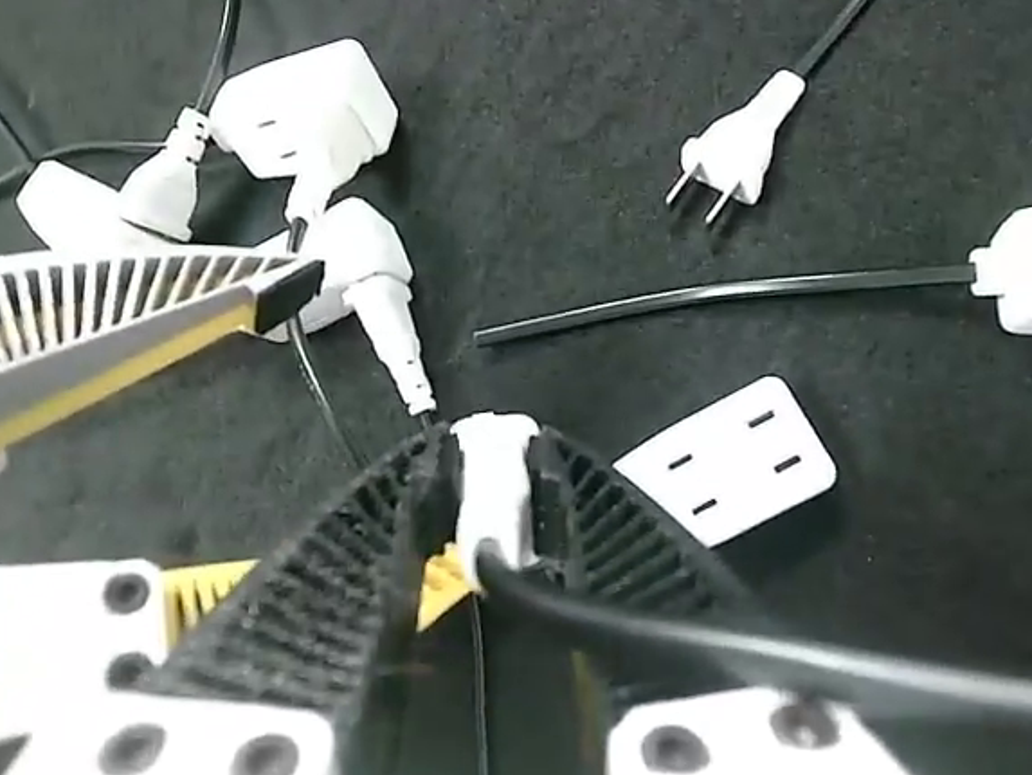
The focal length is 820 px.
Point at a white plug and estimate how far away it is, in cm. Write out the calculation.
Location: (492, 505)
Edge pixels: (459, 504), (529, 501)
Span in the image = √((529 − 459)² + (504 − 501)²) = 70 px
Real span ≈ 1.1 cm
Distance from the camera = focal length × real span ÷ span in the image = 820 × 1.1 ÷ 70 = 12.9 cm
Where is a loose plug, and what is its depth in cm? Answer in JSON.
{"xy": [732, 148], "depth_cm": 21.9}
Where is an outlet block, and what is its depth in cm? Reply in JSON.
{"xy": [732, 451], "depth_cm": 19.1}
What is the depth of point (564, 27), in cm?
25.4
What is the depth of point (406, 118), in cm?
25.9
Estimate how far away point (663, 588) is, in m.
0.097
